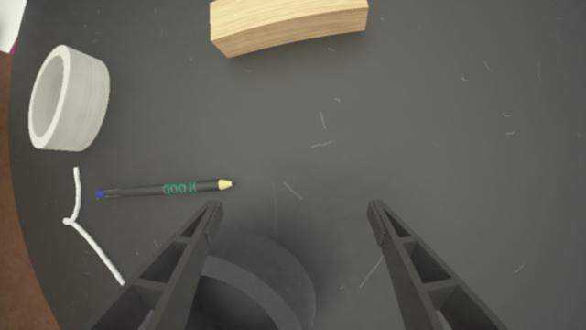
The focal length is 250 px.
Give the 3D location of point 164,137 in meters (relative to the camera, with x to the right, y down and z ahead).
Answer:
(-0.093, -0.020, 0.162)

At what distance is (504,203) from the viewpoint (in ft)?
0.399

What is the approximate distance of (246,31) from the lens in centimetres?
12.7

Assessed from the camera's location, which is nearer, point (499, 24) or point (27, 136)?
point (499, 24)

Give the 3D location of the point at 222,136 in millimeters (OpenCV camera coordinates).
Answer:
(-46, -19, 154)

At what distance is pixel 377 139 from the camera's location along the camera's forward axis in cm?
13.8

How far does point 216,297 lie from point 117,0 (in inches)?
12.23

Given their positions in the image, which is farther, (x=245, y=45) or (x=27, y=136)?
(x=27, y=136)

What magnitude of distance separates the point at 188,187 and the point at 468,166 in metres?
0.179

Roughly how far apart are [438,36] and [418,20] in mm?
17

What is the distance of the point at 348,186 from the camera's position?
140 mm

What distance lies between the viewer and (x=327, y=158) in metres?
0.143

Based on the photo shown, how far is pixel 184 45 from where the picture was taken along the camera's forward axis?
0.530 feet

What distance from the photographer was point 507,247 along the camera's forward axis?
0.393 ft

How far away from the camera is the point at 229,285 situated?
0.500ft

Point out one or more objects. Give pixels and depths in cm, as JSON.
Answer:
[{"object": "pen", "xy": [166, 189], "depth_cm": 15.3}, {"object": "block", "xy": [280, 22], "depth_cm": 12.3}]

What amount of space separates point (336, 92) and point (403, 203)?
7.7 cm
